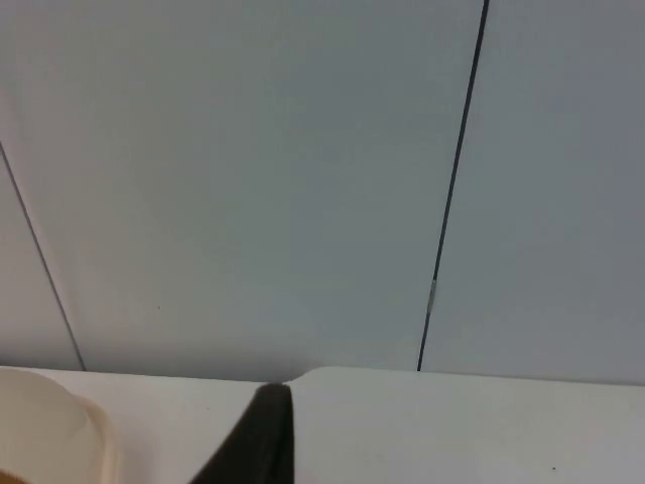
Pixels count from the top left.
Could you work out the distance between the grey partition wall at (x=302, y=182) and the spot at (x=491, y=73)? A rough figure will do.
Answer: approximately 18 centimeters
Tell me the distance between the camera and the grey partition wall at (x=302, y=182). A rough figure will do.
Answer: approximately 56 centimeters
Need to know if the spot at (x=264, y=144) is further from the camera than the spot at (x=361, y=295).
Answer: no
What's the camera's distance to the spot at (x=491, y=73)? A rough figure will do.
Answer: approximately 48 centimeters
